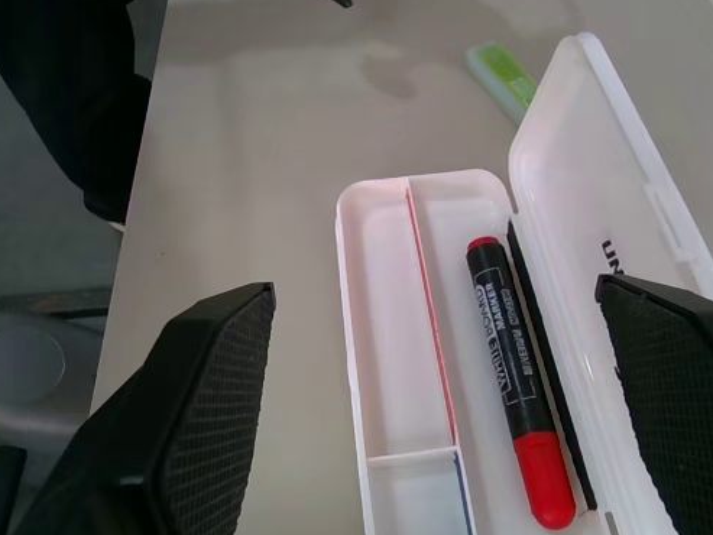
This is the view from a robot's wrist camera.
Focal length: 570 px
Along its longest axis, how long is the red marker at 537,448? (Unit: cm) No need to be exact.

about 12 cm

